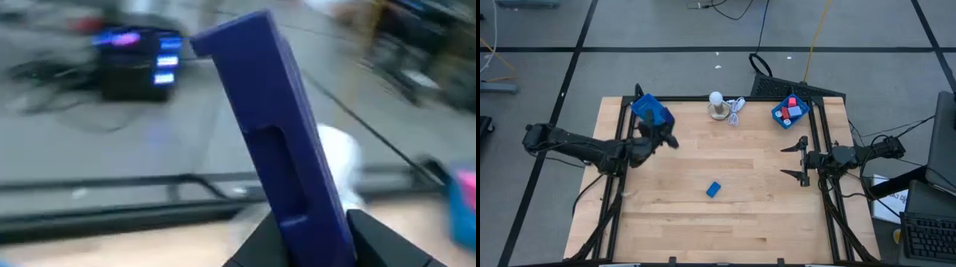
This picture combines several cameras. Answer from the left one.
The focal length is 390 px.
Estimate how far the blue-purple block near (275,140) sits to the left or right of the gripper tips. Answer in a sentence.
To be in line with the blue-purple block near (275,140), the fingertips should slide 1.1 centimetres left.
